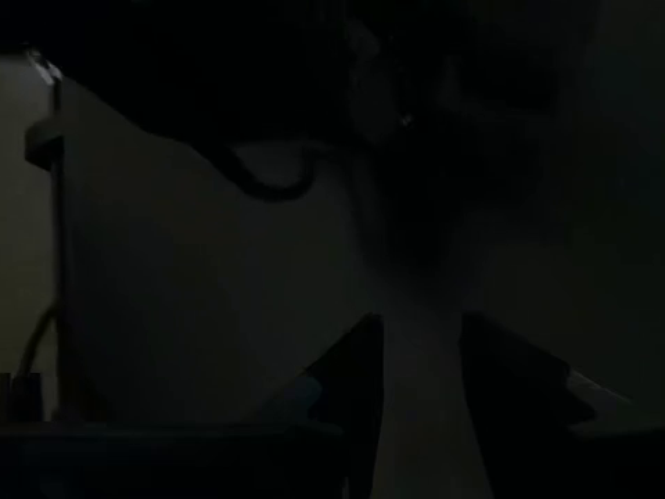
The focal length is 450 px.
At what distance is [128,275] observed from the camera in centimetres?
31.7

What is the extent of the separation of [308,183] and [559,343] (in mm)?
171

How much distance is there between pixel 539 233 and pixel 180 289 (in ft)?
0.721

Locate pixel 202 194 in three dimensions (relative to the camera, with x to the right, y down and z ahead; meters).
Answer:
(-0.086, -0.037, 0.314)

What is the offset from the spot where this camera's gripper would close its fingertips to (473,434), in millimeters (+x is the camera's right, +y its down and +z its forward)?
(48, 71, 106)

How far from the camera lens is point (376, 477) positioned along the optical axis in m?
0.225

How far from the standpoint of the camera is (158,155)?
0.338m

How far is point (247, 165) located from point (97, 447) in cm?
28.3

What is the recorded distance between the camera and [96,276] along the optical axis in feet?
1.071

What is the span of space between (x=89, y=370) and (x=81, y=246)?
90mm

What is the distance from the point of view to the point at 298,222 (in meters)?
0.282

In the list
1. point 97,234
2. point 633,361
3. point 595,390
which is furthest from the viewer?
point 97,234

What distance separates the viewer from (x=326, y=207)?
27.8 cm

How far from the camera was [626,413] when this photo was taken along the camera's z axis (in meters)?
0.058

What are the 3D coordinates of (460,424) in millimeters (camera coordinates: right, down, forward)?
(64, 87, 217)

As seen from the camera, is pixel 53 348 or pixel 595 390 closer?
pixel 595 390

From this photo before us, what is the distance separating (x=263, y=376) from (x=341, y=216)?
10.3 cm

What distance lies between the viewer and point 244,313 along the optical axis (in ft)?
0.910

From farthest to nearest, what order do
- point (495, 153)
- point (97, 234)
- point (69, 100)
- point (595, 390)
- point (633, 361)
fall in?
point (69, 100)
point (97, 234)
point (495, 153)
point (633, 361)
point (595, 390)

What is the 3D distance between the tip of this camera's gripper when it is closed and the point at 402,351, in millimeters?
136

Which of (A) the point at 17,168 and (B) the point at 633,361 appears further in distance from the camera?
(A) the point at 17,168

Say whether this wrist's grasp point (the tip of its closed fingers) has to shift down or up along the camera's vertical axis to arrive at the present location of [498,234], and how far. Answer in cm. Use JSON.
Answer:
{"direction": "up", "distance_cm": 2.7}

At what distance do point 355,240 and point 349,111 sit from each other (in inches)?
4.24

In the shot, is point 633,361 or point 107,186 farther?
point 107,186

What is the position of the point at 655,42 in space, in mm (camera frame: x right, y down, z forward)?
(181, -116, 234)

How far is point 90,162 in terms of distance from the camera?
36.0cm

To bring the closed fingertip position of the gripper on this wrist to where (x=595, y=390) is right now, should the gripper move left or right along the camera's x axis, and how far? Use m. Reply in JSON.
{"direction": "right", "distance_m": 0.018}
